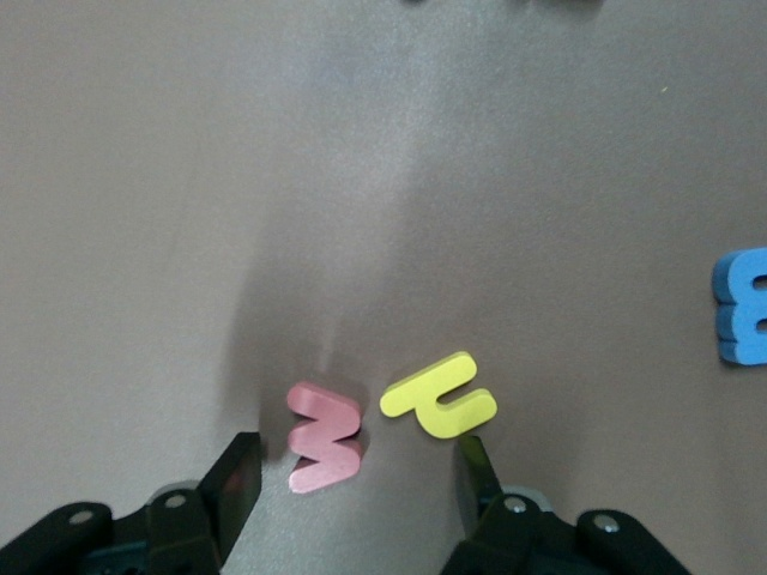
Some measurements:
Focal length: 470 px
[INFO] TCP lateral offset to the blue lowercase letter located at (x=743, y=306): 5 in to the right
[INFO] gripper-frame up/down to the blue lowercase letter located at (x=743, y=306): 2 in up
